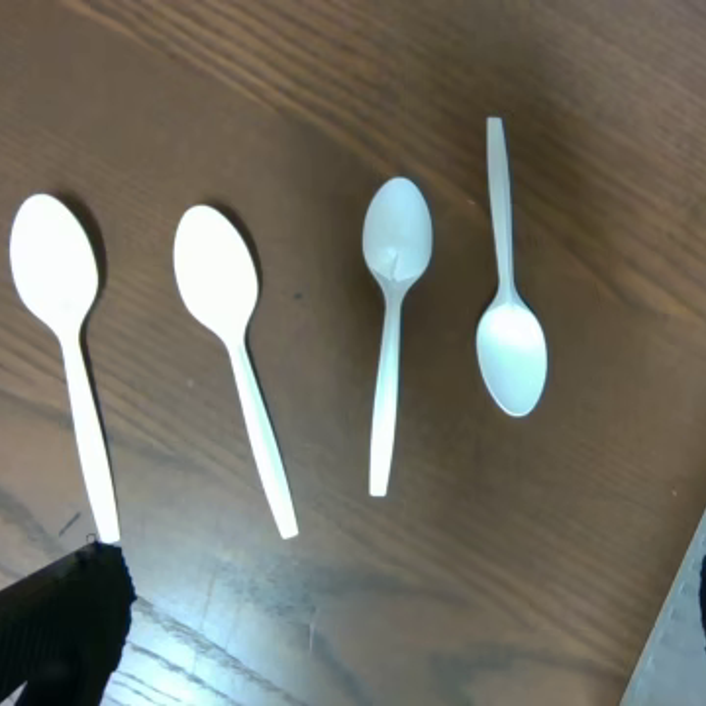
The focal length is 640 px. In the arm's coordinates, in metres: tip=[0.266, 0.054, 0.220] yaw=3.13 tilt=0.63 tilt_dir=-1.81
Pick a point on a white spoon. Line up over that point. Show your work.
White spoon: at (397, 218)
Where the gripper would land: (332, 488)
Error right in the picture ~ 0.030 m
Error up in the picture ~ 0.142 m
Picture right, in the arm's axes = (cos(yaw), sin(yaw)) = (cos(3.13), sin(3.13)) = (-1.000, 0.012)
Picture up, in the arm's axes = (-sin(yaw), cos(yaw)) = (-0.012, -1.000)
Move = error right * picture right + error up * picture up = 0.030 * (-1.000, 0.012) + 0.142 * (-0.012, -1.000) = (-0.032, -0.142) m
Target = tip + move = (0.266, 0.054) + (-0.032, -0.142) = (0.234, -0.088) m
Length of the move = sqrt((-0.032)**2 + (-0.142)**2) = 0.146 m
Already lined up (within 0.02 m)? 0.146 >= 0.02, so no
